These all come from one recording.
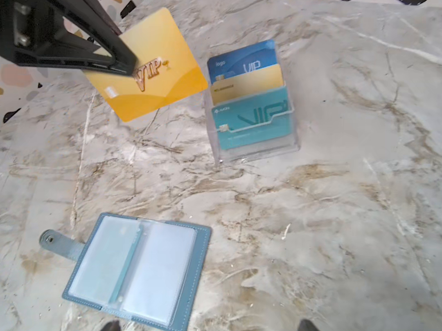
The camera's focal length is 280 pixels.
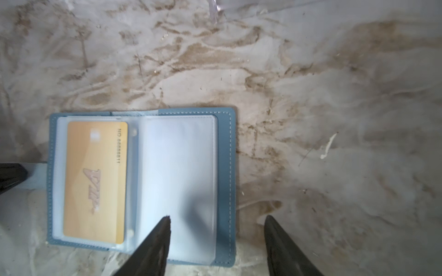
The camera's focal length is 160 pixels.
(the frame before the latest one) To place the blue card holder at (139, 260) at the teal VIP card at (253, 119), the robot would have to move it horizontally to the right in the image.
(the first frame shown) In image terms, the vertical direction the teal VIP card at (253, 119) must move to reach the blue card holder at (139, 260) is down.
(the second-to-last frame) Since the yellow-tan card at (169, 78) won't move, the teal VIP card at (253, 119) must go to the left in the image to meet it.
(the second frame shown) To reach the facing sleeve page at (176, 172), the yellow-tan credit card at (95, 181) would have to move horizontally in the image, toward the right.
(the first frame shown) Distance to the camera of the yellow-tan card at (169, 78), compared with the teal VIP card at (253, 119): closer.
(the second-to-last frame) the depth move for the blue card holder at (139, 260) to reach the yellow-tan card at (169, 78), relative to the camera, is closer
